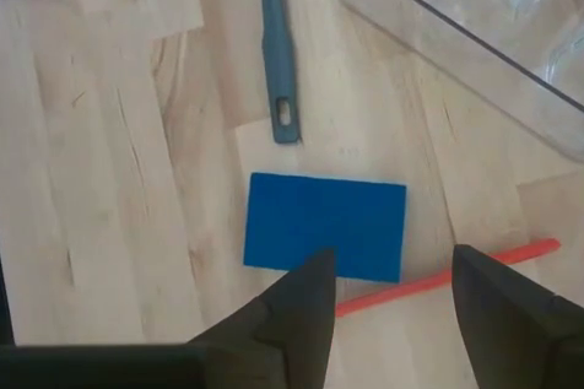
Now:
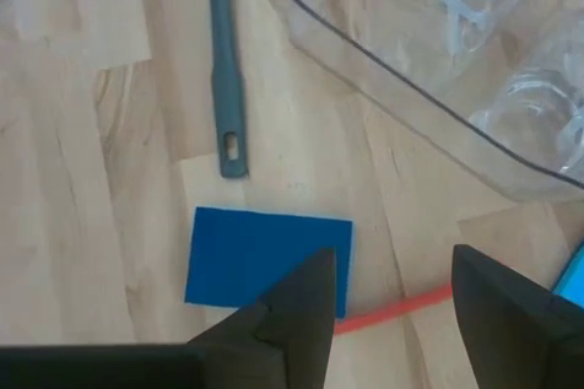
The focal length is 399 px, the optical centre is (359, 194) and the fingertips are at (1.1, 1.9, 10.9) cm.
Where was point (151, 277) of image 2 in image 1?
[212, 241]
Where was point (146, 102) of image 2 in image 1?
[201, 69]
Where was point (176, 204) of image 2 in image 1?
[232, 170]
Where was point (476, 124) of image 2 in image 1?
[541, 81]
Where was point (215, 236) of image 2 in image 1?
[270, 201]
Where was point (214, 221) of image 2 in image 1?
[269, 186]
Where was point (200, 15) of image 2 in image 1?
out of view
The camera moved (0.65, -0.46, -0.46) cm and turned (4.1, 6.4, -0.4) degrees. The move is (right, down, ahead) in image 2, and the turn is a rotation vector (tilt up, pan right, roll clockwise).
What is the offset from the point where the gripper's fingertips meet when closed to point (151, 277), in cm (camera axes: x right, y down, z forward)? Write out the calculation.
In image 1: (212, 241)
Lens distortion: small
Without the rotation = (212, 241) rotated by (-4.1, -6.4, 0.4) degrees = (156, 272)
Disparity in x = 156 - 151 = 5 px, too small to triangulate
Depth: about 27.0 cm
Right of the camera: about -14.2 cm
Down from the camera: about 5.7 cm
Offset = (right, down, depth) - fingertips = (-14.2, 5.7, 27.0) - (1.1, 1.9, 10.9) = (-15.3, 3.8, 16.1) cm
Would the fingertips close on that exact spot? no
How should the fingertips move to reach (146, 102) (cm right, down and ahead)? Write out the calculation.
In image 1: (201, 69)
Lens distortion: small
Without the rotation = (201, 69) rotated by (-4.1, -6.4, 0.4) degrees = (152, 93)
Disparity in y = 93 - 102 = -9 px, too small to triangulate
Depth: about 28.3 cm
Right of the camera: about -15.3 cm
Down from the camera: about -6.6 cm
Offset = (right, down, depth) - fingertips = (-15.3, -6.6, 28.3) - (1.1, 1.9, 10.9) = (-16.4, -8.5, 17.4) cm
Would the fingertips close on that exact spot? no
